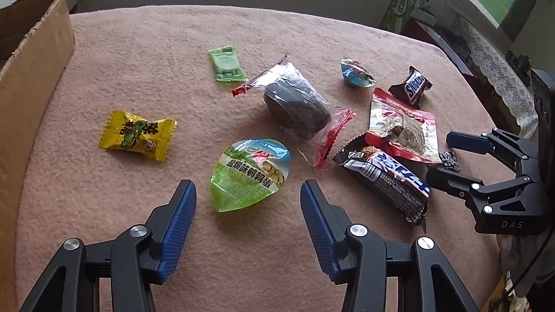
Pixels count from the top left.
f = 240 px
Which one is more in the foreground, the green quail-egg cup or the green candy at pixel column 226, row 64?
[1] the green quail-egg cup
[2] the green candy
1
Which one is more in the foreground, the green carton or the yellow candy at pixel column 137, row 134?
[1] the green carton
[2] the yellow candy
2
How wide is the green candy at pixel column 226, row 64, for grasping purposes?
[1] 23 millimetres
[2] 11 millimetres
1
